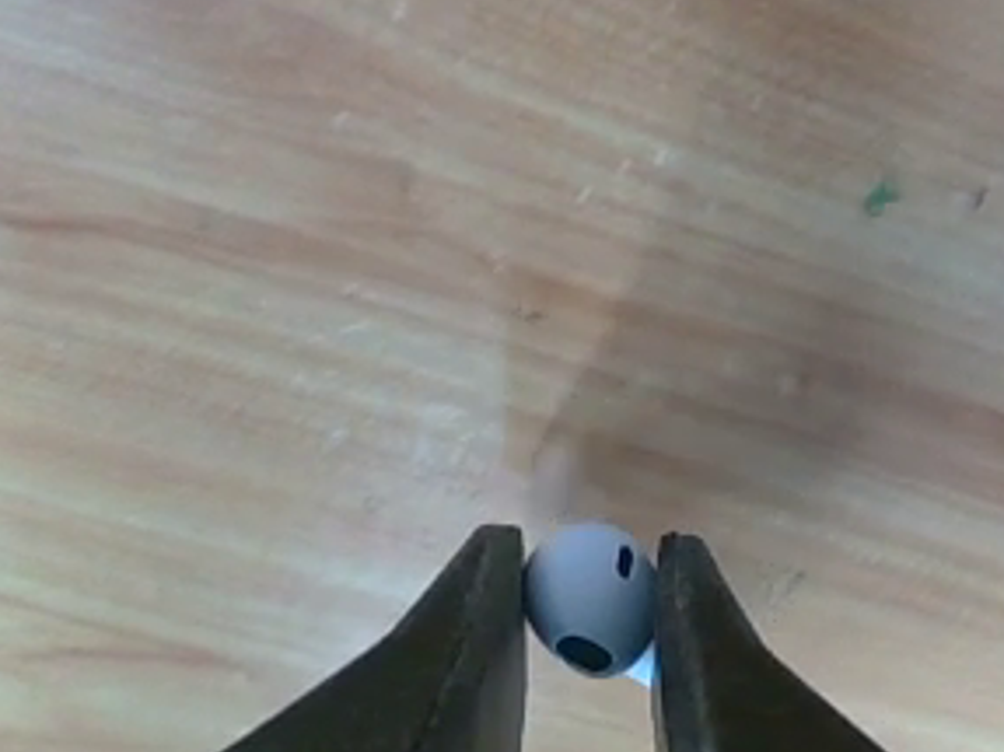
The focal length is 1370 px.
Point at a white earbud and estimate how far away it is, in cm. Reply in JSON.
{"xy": [585, 582], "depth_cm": 13.9}
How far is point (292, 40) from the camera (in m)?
0.123
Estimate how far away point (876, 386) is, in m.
0.148
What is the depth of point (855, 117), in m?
0.127
